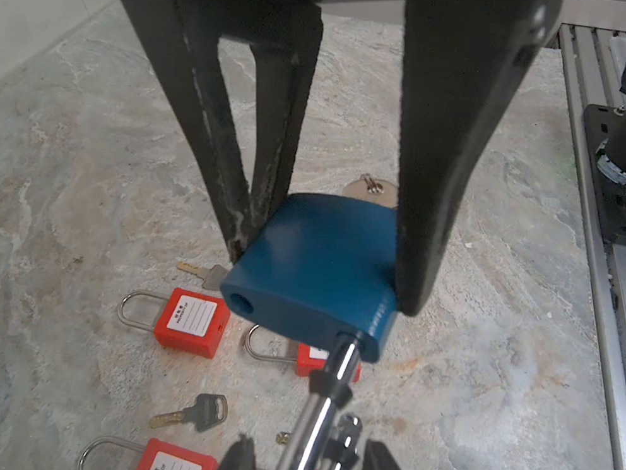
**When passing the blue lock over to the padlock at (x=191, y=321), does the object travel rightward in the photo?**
No

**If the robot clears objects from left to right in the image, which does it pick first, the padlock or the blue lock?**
The padlock

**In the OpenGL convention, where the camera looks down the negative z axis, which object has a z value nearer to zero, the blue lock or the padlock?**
The blue lock

